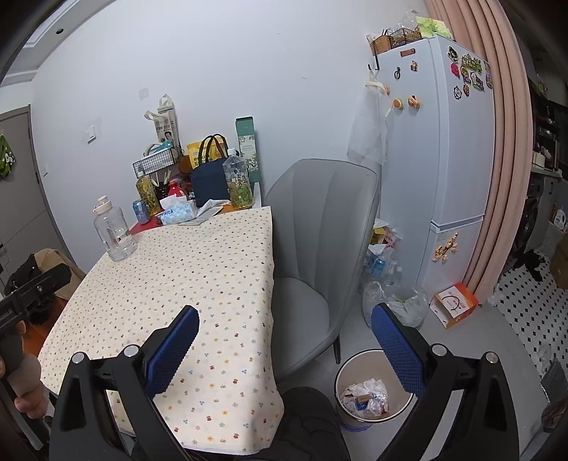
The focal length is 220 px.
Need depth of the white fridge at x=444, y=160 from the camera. 659 mm
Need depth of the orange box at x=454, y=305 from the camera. 935 mm
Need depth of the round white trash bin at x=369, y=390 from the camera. 641 mm
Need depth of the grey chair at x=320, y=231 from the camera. 736 mm
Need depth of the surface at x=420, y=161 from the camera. 812 mm
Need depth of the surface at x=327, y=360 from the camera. 964 mm
